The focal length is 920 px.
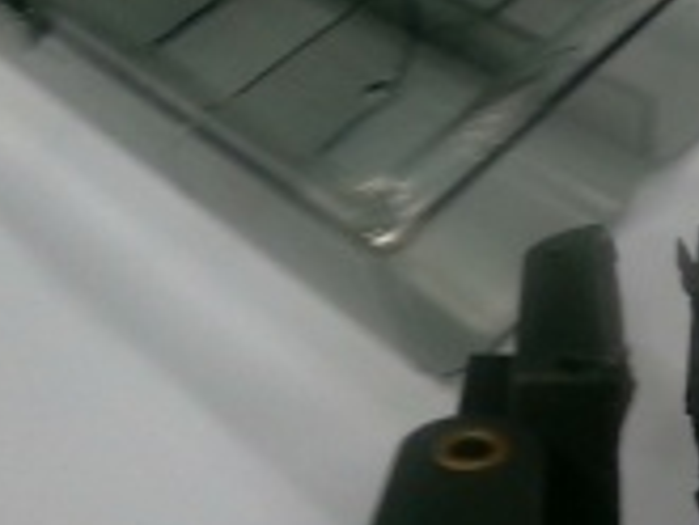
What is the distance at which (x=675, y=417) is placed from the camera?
0.146 metres

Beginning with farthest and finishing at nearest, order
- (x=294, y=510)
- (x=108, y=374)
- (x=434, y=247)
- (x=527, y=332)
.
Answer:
(x=108, y=374) → (x=294, y=510) → (x=434, y=247) → (x=527, y=332)

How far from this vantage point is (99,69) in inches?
6.36

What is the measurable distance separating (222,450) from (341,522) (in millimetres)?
26

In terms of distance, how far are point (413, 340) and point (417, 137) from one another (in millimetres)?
58

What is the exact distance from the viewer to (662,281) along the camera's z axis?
0.162 m

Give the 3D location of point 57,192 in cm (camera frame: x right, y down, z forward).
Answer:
(-5.9, -1.5, 21.2)

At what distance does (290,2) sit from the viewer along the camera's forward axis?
229 mm

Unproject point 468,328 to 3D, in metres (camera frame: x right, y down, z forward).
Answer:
(0.019, 0.011, 0.148)

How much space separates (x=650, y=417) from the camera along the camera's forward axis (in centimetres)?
14.7

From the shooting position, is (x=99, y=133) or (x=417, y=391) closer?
(x=417, y=391)

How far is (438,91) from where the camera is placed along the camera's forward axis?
0.199m

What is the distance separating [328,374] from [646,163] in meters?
0.070

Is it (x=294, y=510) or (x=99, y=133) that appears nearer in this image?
(x=294, y=510)

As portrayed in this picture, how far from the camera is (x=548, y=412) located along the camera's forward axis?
0.247 ft

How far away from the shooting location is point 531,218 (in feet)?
0.472

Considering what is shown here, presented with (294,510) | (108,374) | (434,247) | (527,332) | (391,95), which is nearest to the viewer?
(527,332)

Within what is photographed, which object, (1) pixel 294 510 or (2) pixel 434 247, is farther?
(1) pixel 294 510

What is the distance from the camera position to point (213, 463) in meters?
0.163

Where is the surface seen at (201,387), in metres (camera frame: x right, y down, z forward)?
(-0.025, 0.022, 0.173)

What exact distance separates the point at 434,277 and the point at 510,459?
0.062 m

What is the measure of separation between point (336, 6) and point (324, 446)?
109mm

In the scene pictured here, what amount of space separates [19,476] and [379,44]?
4.39 inches
